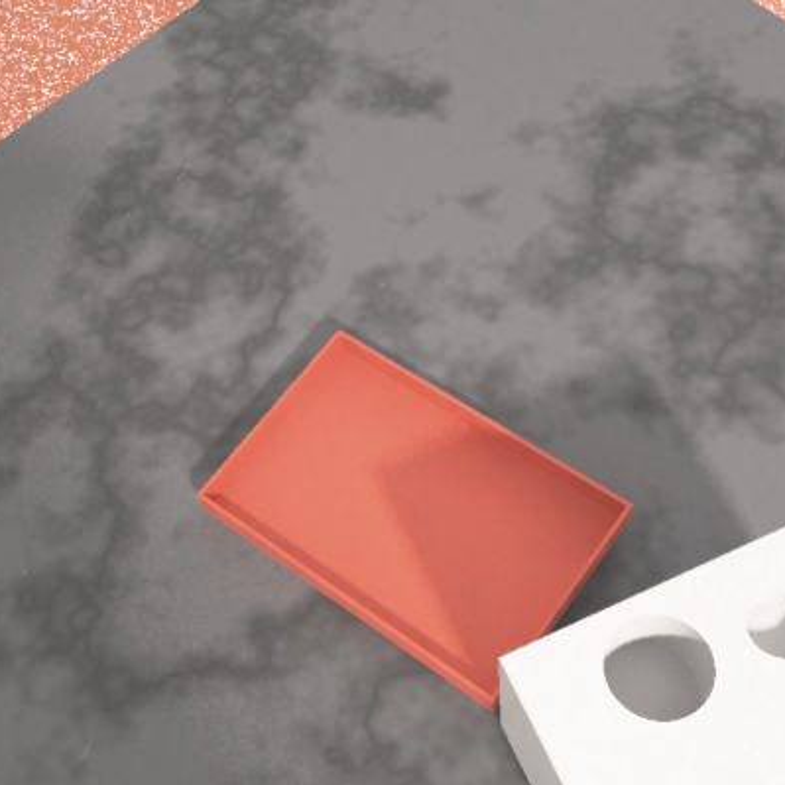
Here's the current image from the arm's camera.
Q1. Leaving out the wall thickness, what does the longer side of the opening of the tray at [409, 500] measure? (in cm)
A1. 11.9

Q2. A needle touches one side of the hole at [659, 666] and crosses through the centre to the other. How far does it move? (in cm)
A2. 2.7

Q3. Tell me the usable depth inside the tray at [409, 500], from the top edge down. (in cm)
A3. 1.0

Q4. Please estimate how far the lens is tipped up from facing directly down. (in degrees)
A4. 30

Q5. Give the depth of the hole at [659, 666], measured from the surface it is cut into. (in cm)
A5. 2.5

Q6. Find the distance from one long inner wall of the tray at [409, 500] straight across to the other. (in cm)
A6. 7.7

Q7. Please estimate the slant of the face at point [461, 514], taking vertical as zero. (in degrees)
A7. 90

